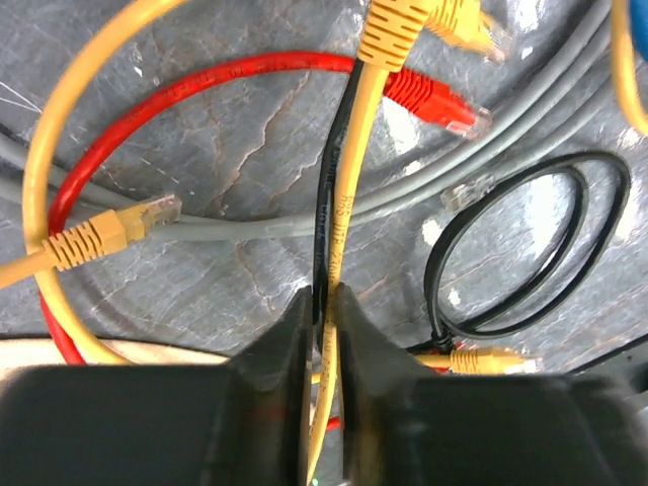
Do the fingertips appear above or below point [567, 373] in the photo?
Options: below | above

above

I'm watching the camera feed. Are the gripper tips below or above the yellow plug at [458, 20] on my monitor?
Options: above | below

below

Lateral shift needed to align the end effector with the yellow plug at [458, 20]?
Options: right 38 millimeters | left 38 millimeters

right 38 millimeters

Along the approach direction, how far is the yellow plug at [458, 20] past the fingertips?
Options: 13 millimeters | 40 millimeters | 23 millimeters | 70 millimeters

40 millimeters

